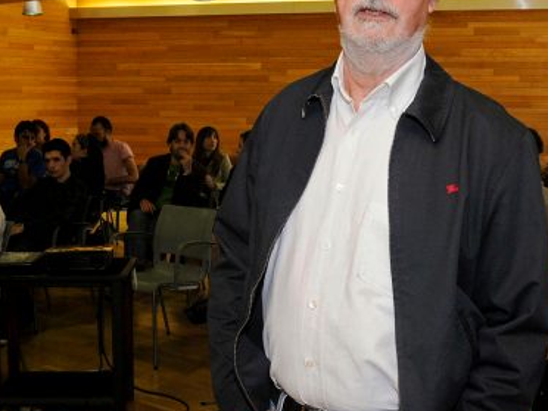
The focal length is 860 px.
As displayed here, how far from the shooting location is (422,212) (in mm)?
1471

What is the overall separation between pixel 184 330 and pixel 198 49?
960cm

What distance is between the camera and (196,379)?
5036 mm

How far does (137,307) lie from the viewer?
6788mm

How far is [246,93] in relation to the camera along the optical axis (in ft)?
48.7

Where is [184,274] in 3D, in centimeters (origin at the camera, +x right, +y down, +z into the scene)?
(-58, 45, 551)

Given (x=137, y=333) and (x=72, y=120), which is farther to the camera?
(x=72, y=120)

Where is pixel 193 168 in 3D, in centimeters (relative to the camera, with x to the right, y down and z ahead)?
(-68, -31, 722)

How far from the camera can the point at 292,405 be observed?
64.2 inches

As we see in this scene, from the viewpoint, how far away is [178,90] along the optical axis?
49.6 feet

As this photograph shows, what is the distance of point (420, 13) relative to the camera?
1.55 m

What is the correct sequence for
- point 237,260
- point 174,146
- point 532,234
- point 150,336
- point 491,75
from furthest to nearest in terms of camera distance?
1. point 491,75
2. point 174,146
3. point 150,336
4. point 237,260
5. point 532,234

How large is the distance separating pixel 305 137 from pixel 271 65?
13.3 metres

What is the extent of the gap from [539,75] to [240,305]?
44.5ft

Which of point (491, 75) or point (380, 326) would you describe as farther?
point (491, 75)

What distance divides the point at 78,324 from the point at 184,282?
126 centimetres

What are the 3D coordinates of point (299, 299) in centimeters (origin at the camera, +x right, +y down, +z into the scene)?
(5, 17, 159)

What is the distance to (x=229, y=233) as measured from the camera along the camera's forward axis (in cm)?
178

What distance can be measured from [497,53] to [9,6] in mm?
7886

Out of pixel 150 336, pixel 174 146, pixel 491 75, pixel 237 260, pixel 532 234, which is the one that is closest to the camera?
pixel 532 234

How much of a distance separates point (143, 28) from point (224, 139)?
2454 millimetres

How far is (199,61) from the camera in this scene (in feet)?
49.1
